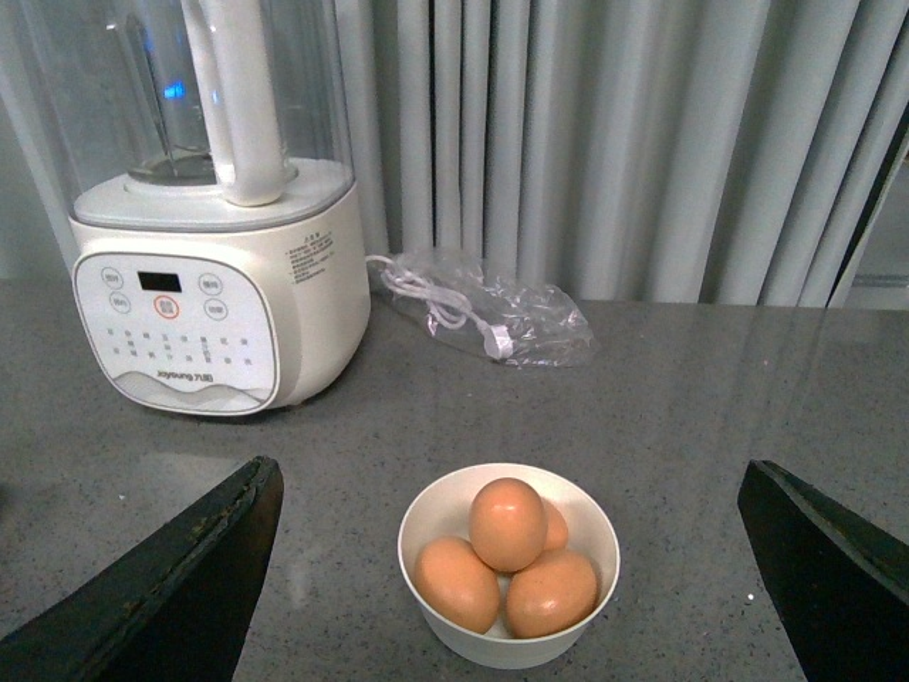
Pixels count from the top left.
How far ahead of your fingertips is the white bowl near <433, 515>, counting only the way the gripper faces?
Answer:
16.6 centimeters
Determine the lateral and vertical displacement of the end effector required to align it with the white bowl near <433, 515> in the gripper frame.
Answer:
2.2 centimeters left, then 18.4 centimeters down
